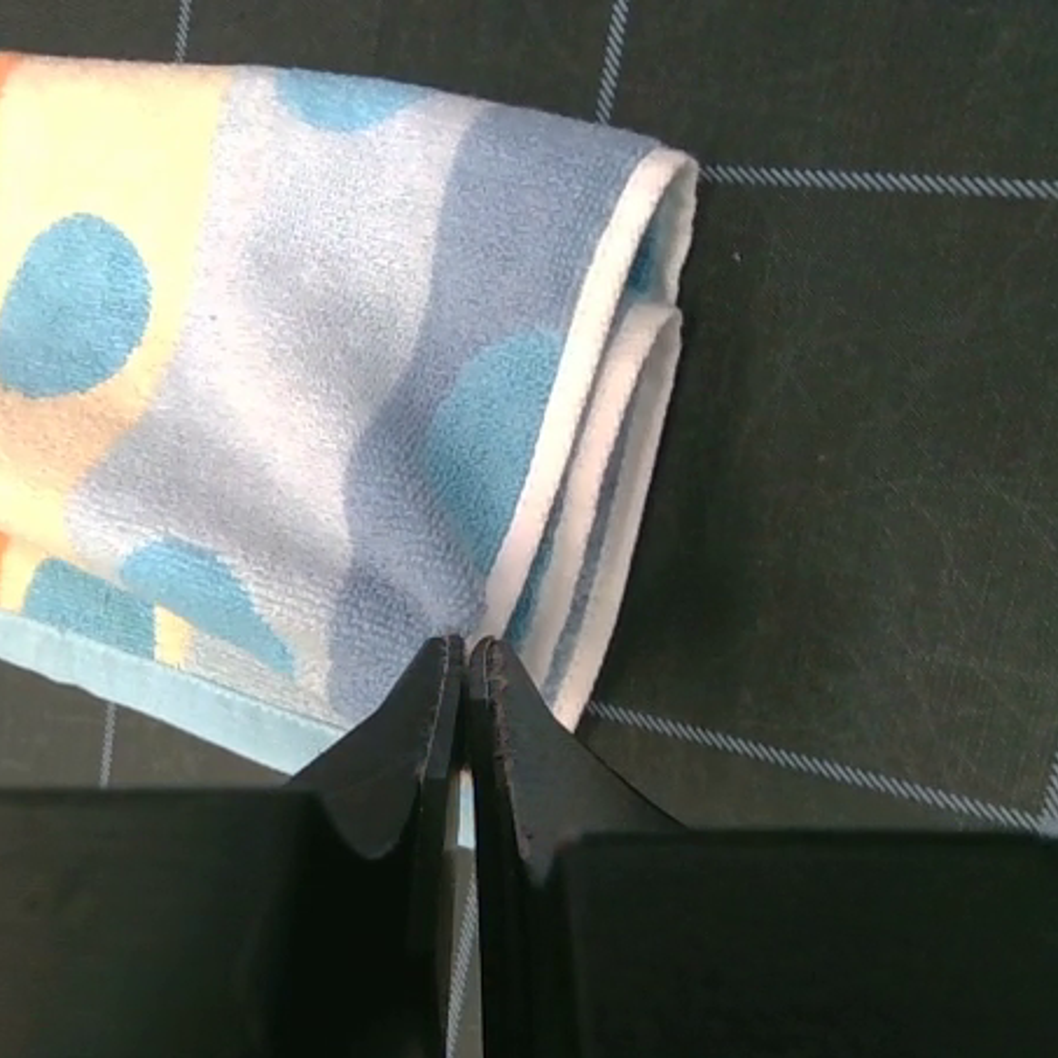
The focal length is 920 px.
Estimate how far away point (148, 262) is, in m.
0.20
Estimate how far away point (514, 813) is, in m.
0.08
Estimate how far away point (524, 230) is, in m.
0.16
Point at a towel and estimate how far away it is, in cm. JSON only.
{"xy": [195, 386], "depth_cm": 18.4}
